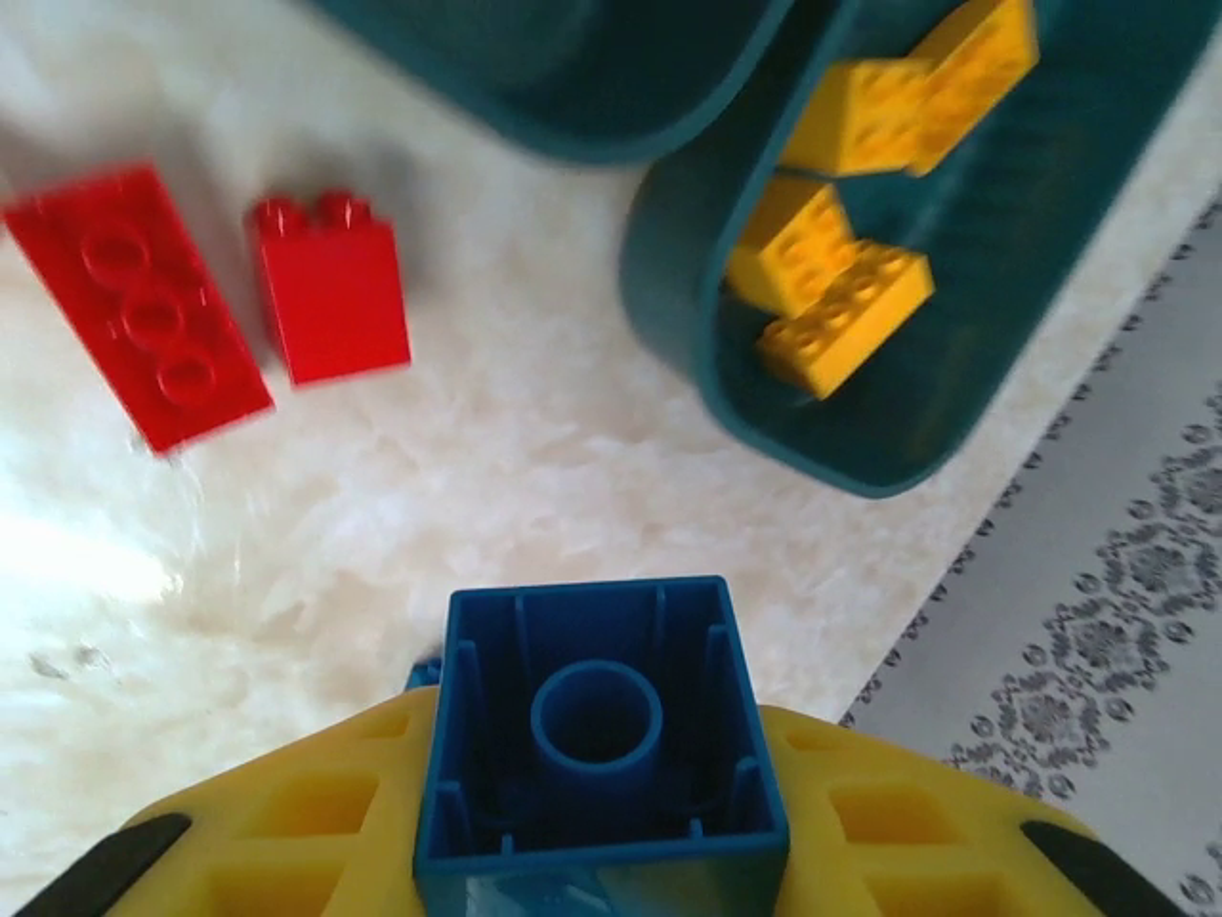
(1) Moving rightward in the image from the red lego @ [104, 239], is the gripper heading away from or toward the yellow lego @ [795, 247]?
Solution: toward
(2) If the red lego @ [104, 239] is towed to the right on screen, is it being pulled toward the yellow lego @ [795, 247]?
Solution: yes
